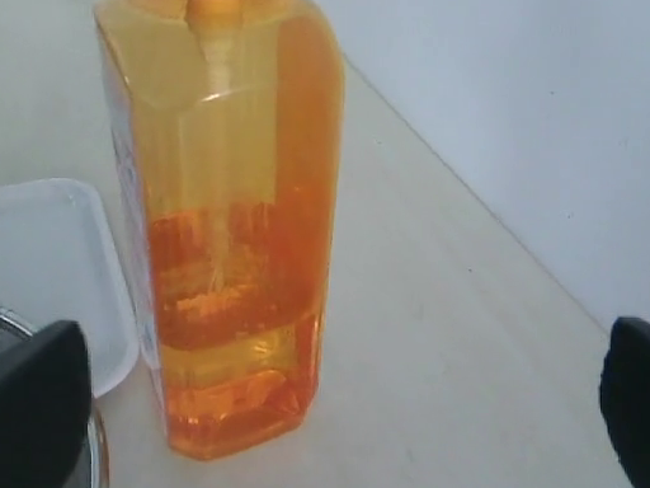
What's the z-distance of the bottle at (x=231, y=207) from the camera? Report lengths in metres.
0.218 m

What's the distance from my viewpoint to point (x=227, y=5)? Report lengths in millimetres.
192 mm

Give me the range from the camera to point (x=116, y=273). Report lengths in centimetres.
38.4 cm

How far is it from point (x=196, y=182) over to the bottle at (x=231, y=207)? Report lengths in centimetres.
1.8 cm

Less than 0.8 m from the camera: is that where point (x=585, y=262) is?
yep

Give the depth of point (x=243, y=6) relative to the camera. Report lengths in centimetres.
19.3 cm

